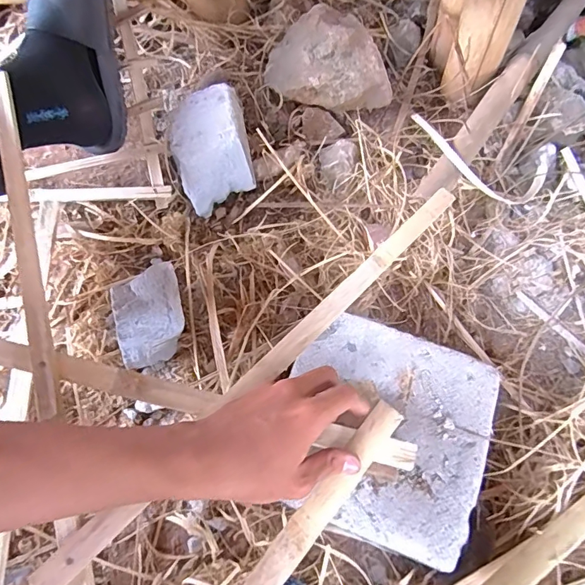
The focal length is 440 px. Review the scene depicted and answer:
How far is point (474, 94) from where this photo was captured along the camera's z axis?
680 millimetres

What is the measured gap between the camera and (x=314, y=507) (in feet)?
1.19

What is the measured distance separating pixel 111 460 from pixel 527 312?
1.690ft

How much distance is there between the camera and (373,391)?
1.369ft

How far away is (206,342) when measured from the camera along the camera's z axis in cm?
54.1

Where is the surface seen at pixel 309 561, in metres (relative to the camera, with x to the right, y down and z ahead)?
(0.016, 0.261, 0.437)

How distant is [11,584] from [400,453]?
398 millimetres

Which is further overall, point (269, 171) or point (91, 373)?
point (269, 171)

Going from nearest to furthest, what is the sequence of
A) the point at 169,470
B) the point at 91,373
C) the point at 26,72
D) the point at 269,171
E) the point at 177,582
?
1. the point at 169,470
2. the point at 91,373
3. the point at 177,582
4. the point at 26,72
5. the point at 269,171

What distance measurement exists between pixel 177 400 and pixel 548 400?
1.369ft

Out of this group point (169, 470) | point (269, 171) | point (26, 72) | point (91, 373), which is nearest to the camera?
point (169, 470)

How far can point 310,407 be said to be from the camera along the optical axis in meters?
0.33

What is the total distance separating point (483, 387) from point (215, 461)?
0.28m

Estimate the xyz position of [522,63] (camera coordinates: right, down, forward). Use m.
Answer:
(0.346, -0.345, 0.646)

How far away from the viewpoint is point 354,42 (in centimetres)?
64.0

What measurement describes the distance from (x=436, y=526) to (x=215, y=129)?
20.43 inches

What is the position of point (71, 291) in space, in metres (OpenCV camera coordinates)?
(-0.274, -0.002, 0.548)

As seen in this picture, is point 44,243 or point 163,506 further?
point 44,243

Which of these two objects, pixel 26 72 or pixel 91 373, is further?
pixel 26 72

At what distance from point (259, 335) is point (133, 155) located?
353mm

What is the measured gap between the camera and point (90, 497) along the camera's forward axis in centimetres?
29.2

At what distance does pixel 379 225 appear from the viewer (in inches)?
24.11

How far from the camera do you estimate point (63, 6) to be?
51.4 centimetres
